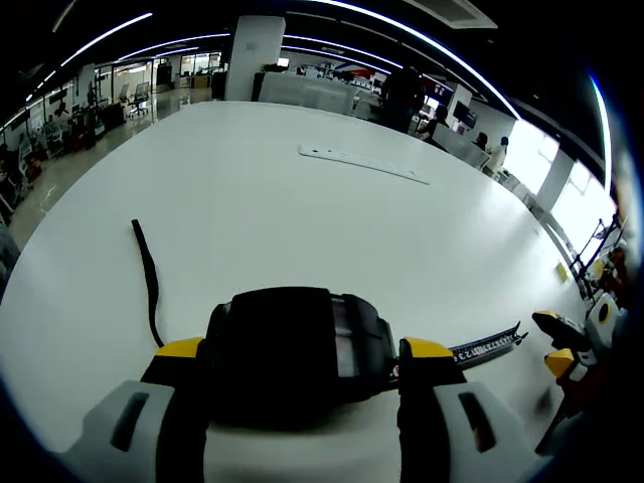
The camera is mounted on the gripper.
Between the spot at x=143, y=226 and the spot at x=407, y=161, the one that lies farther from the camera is the spot at x=407, y=161.
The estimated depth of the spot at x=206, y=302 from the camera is 5.5 inches.
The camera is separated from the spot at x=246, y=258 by 7.0 inches.
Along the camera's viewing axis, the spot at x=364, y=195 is 11.7 inches out.
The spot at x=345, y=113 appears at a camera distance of 33.4 inches.
